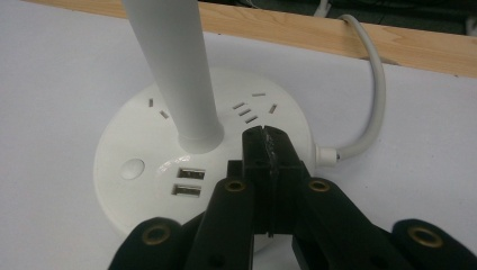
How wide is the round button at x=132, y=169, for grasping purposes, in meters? About 0.012 m.
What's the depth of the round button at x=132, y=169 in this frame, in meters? About 0.121 m.
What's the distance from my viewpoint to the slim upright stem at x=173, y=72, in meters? About 0.087 m.
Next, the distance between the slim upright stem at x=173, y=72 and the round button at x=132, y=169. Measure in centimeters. About 6.0 cm.
